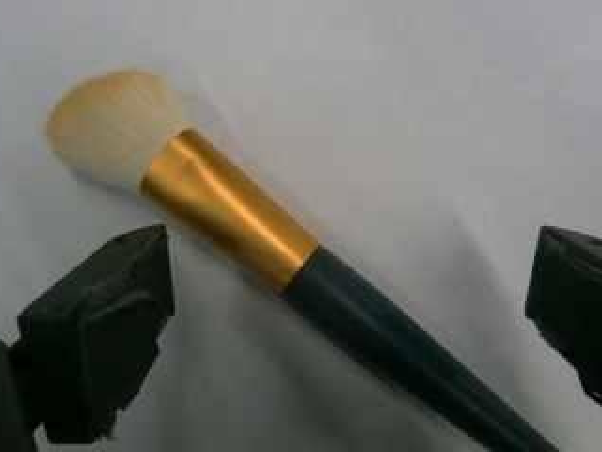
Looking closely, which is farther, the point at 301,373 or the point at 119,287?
the point at 301,373

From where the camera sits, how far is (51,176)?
12.2 centimetres

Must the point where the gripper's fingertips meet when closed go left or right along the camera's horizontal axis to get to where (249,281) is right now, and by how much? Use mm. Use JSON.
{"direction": "left", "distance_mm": 26}

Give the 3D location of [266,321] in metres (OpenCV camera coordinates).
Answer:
(-0.010, 0.027, 0.116)

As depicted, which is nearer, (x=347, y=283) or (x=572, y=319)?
(x=572, y=319)

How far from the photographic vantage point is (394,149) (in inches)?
4.69

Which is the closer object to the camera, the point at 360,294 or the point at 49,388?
the point at 49,388

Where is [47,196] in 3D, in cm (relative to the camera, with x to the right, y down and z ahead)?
(-7.5, -0.9, 12.2)

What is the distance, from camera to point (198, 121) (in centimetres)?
12.2

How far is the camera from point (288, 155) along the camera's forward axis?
12.0 cm

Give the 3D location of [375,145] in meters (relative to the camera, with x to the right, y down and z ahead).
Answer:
(0.022, -0.023, 0.120)

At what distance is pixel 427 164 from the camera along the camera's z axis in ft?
0.389

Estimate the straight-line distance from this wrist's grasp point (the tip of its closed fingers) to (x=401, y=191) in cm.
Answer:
2.5

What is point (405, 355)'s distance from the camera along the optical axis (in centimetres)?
10.0

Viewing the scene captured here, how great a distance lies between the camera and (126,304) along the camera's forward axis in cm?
7.1

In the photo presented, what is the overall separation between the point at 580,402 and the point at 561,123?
3.13 inches

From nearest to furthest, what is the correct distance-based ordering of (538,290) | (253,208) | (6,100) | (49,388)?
(49,388), (538,290), (253,208), (6,100)

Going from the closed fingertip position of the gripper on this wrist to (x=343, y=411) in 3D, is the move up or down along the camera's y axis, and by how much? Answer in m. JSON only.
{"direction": "down", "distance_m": 0.045}

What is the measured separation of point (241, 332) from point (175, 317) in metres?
0.019

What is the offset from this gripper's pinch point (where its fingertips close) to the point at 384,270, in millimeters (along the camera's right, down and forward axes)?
(13, 6, 4)

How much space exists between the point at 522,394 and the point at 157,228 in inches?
4.19

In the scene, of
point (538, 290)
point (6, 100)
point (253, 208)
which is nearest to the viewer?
point (538, 290)

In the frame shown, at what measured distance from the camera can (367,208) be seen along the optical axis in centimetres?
11.8

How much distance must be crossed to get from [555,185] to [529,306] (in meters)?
0.049

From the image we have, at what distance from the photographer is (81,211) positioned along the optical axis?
0.396ft

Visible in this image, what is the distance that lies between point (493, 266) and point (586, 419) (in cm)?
4.8
